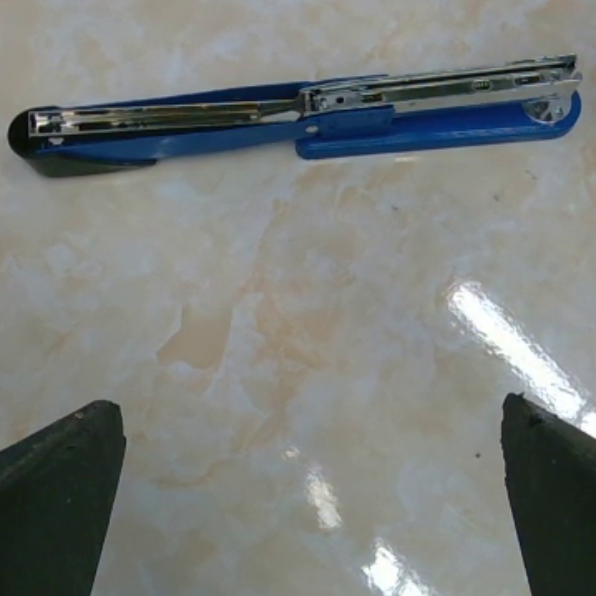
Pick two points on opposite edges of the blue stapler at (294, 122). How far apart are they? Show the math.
True span: about 27.8 cm
Edges: (13, 150), (576, 95)
Span in pixels = sqrt((576 - 13)^2 + (150 - 95)^2) = 566 px
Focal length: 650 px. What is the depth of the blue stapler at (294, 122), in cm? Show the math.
Depth = focal length * true span / span in pixels = 650 * 27.8 / 566 = 31.9 cm
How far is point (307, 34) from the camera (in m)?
0.353
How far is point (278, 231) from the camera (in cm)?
32.7
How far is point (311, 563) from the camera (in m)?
0.293
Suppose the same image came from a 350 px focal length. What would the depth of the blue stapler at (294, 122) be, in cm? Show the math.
Depth = focal length * true span / span in pixels = 350 * 27.8 / 566 = 17.2 cm
